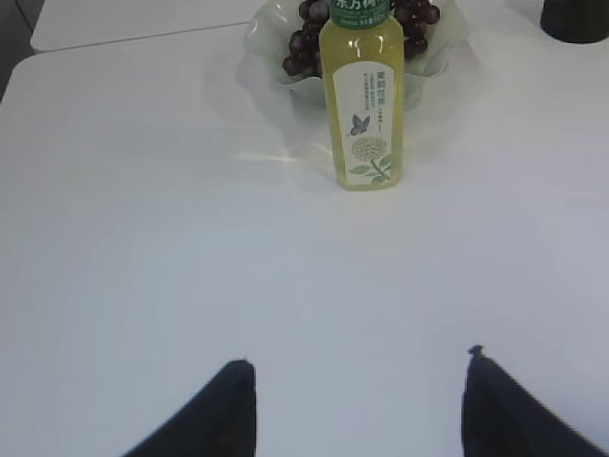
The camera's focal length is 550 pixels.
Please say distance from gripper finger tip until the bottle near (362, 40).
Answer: Something like 31.5 centimeters.
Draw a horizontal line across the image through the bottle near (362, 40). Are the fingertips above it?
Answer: No.
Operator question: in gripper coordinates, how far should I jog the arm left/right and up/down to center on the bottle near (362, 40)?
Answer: You'd move 0.5 centimeters right and 7.2 centimeters up.
